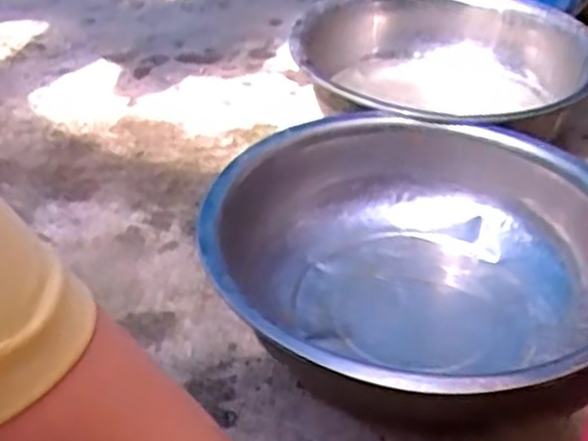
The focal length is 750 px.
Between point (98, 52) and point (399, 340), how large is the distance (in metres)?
0.790

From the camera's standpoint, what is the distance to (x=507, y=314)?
0.709 m

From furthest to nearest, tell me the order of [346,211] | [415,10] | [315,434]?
1. [415,10]
2. [346,211]
3. [315,434]

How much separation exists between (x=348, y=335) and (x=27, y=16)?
0.964m

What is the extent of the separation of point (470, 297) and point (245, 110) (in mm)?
482

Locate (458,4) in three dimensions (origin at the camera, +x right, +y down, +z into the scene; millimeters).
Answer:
(223, -292, 1011)

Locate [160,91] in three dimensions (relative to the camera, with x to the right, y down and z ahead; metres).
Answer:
(-0.194, -0.189, 1.128)

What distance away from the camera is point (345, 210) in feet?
2.577

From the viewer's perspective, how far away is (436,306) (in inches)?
29.20

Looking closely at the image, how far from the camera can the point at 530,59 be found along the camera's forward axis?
3.282 feet

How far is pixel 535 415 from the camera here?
592 millimetres

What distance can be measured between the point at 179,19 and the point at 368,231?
72.9 centimetres

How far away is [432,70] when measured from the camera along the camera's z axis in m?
1.071

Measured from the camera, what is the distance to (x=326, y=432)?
0.593 m

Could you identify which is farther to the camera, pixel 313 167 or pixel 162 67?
pixel 162 67

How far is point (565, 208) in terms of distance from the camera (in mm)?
698

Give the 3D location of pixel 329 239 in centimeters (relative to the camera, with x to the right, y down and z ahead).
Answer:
(3.7, 2.0, 76.9)

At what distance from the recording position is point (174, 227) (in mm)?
836

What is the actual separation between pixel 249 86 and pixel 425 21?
0.275 metres

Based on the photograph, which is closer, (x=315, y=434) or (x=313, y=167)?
(x=315, y=434)

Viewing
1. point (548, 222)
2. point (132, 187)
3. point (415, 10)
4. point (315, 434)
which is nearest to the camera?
point (315, 434)

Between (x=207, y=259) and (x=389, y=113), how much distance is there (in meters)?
0.300

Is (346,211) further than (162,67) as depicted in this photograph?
No
